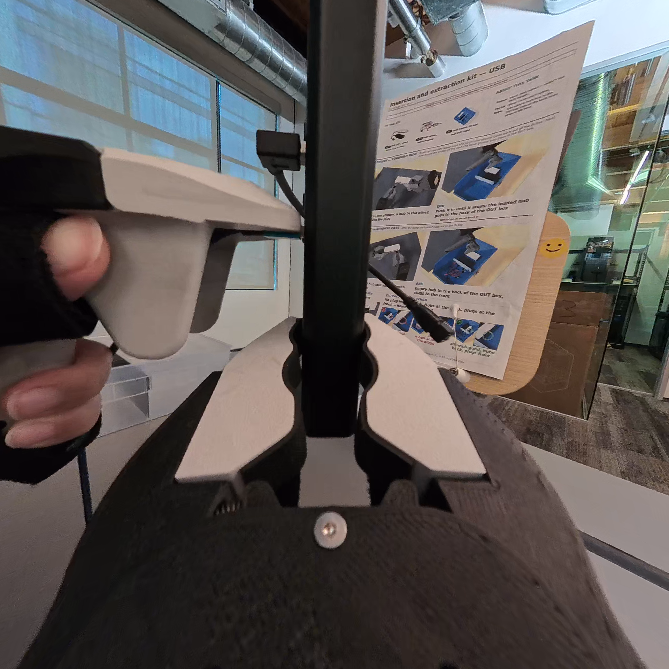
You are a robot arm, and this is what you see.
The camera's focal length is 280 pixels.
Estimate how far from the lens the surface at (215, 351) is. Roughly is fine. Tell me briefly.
That's 51 cm.
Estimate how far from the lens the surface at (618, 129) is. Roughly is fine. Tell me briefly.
That's 311 cm.
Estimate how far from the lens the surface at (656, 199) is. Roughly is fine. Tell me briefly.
That's 343 cm.
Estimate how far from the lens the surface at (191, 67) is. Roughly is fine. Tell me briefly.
That's 259 cm.
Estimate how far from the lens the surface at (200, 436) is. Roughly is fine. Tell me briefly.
That's 7 cm.
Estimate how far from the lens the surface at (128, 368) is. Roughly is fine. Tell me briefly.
That's 40 cm.
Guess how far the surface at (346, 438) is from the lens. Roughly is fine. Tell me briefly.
43 cm from the camera.
